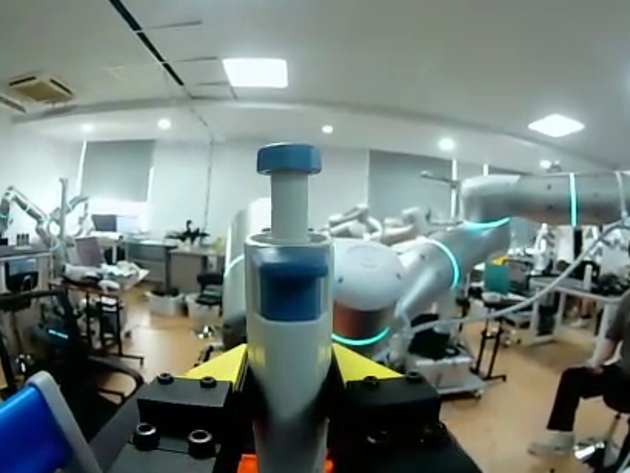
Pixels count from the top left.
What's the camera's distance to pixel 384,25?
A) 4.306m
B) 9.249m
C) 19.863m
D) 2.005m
D
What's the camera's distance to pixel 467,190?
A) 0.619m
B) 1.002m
A
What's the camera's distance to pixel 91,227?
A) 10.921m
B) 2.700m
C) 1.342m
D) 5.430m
B
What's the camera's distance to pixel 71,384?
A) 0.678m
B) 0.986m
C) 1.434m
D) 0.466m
B
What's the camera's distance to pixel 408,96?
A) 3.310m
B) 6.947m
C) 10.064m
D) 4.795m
A
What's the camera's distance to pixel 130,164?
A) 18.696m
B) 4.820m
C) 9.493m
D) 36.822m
B
